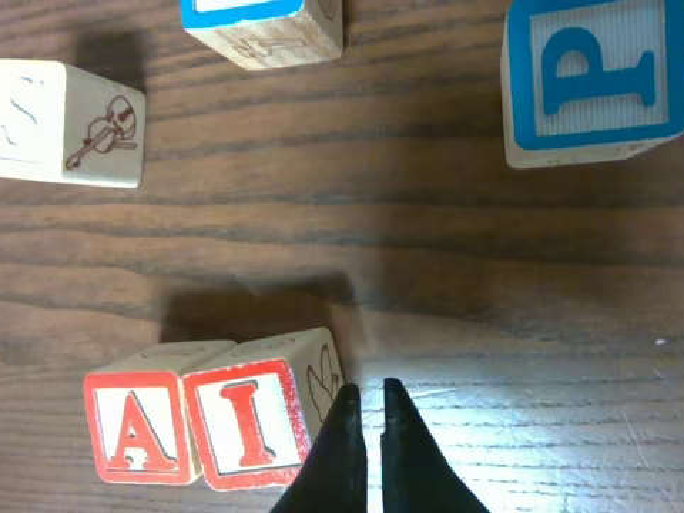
Prompt: How far apart sideways are the gripper tips and the pale picture cube at (57, 118), and in what direction in m?
Response: left: 0.076m

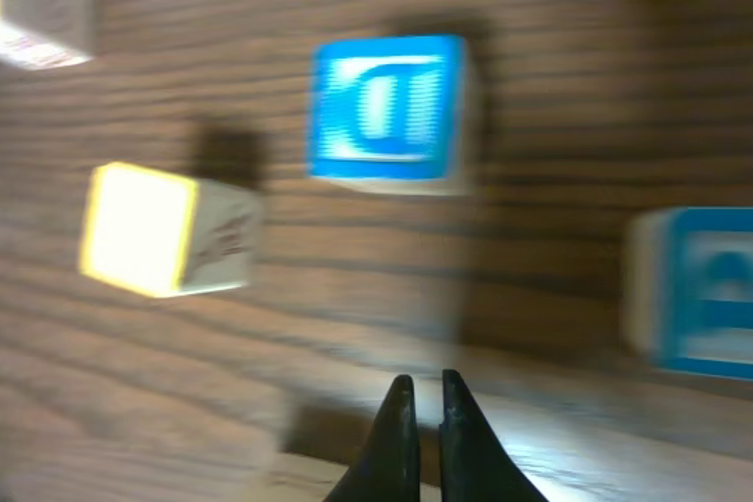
Prompt: How far apart sideways are the gripper tips and the pale picture cube at (173, 223), and in what direction in m?
Response: left: 0.060m

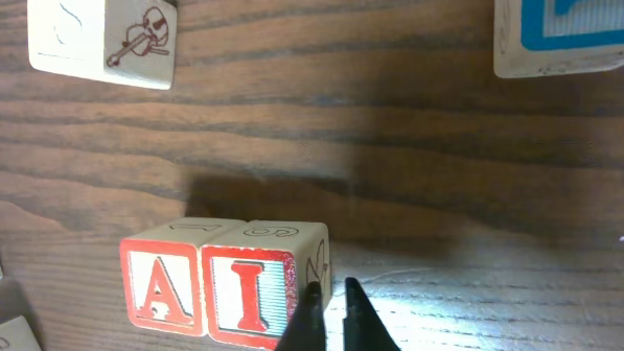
Prompt: How far apart sideways are the gripper tips and the pale picture cube at (98, 40), and in what direction in m?
Response: left: 0.065m

